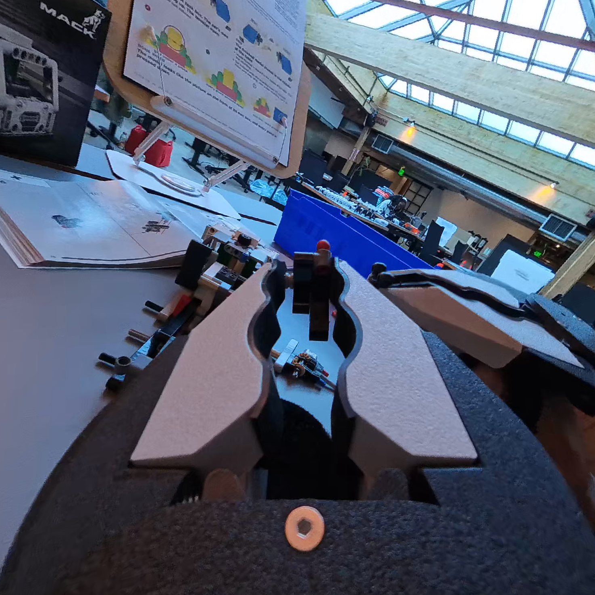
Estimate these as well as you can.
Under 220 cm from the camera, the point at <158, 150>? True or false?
False
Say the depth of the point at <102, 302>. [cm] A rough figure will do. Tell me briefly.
Relative to the camera, the point at <102, 302> sits at a depth of 25 cm.
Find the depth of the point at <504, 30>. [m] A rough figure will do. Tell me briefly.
In camera coordinates, the point at <504, 30> has a depth of 4.20 m.
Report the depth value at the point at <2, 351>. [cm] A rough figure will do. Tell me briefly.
The estimated depth of the point at <2, 351> from the camera is 18 cm.
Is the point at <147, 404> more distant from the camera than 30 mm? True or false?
True
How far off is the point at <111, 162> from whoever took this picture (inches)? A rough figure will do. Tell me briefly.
From the viewpoint of this photo, the point at <111, 162> is 22 in away.
